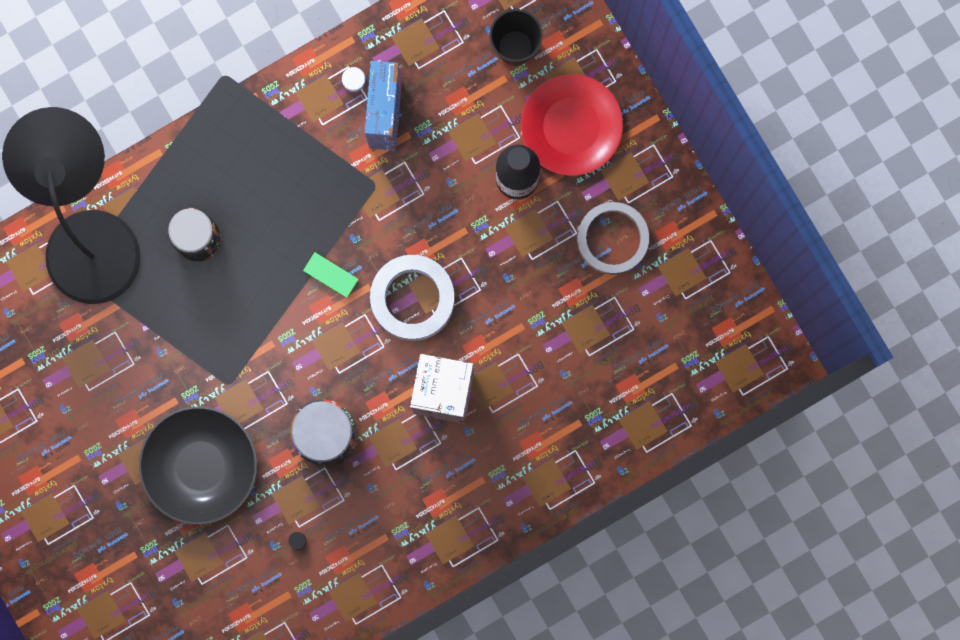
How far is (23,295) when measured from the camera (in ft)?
14.917

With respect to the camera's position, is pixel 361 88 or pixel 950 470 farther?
pixel 950 470

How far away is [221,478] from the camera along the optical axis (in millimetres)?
4523

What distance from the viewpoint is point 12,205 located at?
17.277ft

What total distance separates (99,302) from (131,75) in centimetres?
83.7

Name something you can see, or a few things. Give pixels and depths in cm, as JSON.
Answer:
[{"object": "cup", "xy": [516, 36], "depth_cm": 456.6}, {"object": "jar", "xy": [323, 433], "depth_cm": 440.2}]

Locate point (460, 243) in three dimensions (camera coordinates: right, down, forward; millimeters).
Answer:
(-27, -107, 4550)

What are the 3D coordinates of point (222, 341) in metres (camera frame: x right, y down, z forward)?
(-0.358, 0.030, 4.540)

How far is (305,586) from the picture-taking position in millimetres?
4516

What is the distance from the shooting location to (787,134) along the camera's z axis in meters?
5.270

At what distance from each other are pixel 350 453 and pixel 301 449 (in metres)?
0.111

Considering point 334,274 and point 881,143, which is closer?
point 334,274

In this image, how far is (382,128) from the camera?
439.4cm

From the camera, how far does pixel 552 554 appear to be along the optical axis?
403.3 centimetres

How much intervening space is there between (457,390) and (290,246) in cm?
38.5

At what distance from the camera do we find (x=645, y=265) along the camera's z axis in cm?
454.7

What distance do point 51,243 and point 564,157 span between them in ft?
2.370
